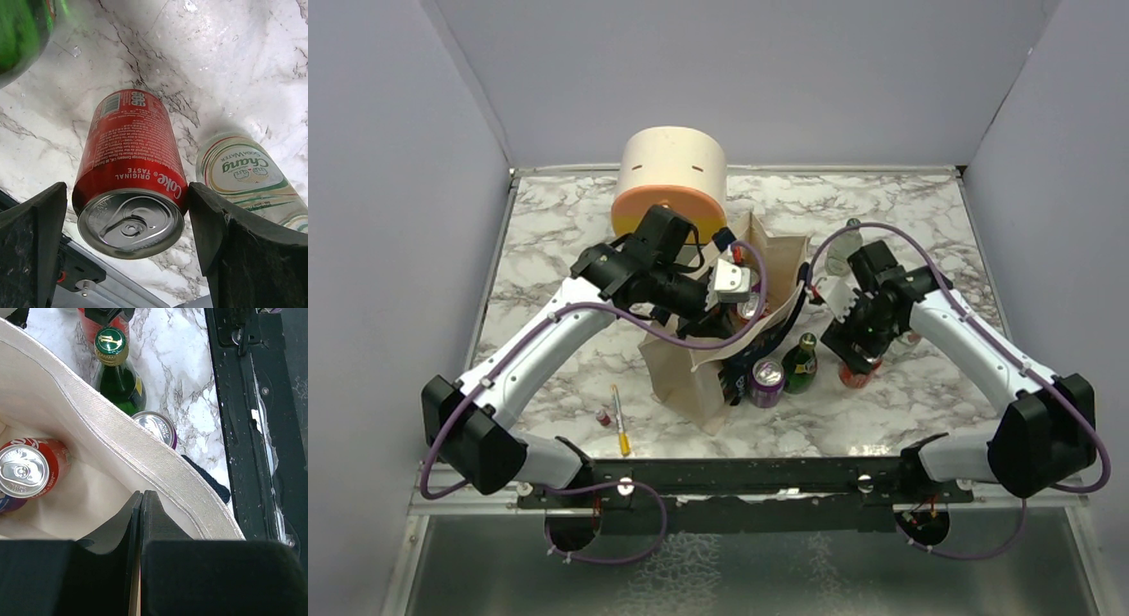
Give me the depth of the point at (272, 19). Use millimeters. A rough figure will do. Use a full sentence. The camera depth at the point at (272, 19) is 183 millimeters.
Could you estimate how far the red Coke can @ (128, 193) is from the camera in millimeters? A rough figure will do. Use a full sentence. As far as I can tell, the red Coke can @ (128, 193) is 119 millimeters from the camera.
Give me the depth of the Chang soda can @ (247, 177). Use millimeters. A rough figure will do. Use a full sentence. The Chang soda can @ (247, 177) has a depth from the camera of 179 millimeters.
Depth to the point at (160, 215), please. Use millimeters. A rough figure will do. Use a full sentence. From the viewpoint of this photo, the point at (160, 215) is 131 millimeters away.
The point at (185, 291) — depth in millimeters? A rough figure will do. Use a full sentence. The range from the camera to the point at (185, 291) is 407 millimeters.
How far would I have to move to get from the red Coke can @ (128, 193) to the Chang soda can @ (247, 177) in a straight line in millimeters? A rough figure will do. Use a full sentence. A string stretched from the red Coke can @ (128, 193) to the Chang soda can @ (247, 177) would measure 97 millimeters.
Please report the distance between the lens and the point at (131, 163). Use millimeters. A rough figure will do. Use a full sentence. Seen from the camera, the point at (131, 163) lies at a depth of 129 millimeters.
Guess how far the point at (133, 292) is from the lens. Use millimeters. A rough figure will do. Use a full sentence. The point at (133, 292) has a depth from the camera of 403 millimeters.
